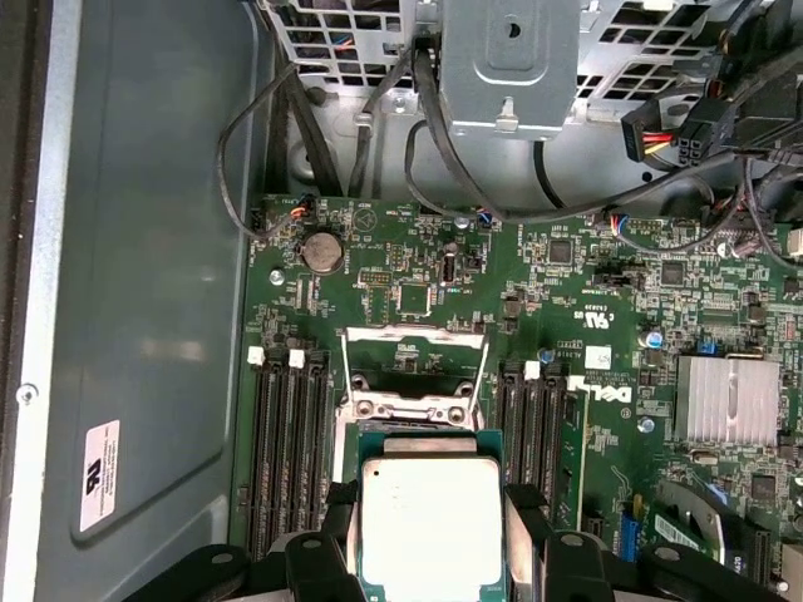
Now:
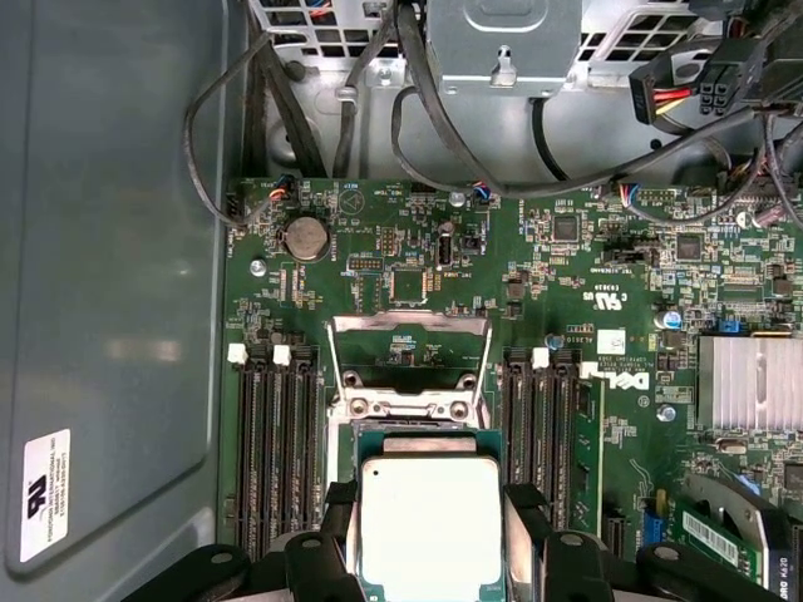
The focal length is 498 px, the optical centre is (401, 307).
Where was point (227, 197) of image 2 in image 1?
[252, 212]
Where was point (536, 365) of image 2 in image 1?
[528, 377]
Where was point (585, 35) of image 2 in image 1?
[584, 77]
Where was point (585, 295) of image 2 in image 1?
[576, 314]
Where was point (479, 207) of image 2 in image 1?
[482, 230]
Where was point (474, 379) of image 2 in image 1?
[471, 387]
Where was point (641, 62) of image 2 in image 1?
[635, 101]
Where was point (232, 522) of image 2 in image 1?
[244, 509]
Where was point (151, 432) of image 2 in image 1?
[180, 424]
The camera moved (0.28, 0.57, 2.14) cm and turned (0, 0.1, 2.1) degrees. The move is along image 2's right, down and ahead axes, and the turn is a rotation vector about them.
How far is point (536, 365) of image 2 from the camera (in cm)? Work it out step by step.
In image 1: (528, 377)
Lens distortion: small
With the camera's turn undone = (528, 377) rotated by (0, -0.1, -2.1) degrees = (530, 372)
Shift in y = 372 - 365 = 7 px, too small to triangulate
Depth by eye ≈ 21.7 cm
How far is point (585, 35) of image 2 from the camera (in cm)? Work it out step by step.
In image 1: (584, 77)
Lens distortion: small
With the camera's turn undone = (584, 77) rotated by (0, -0.1, -2.1) degrees = (574, 71)
Shift in y = 71 - 35 = 36 px
Pixels from centre = 71 - 307 = -236 px
Depth = (focal length · move down - pixels from centre · move ahead) / shift = (498 · 0.57 - (-236) · 2.14) / 36 = (283.86 - (-505.04)) / 36 = 788.9 / 36 = 21.9 cm
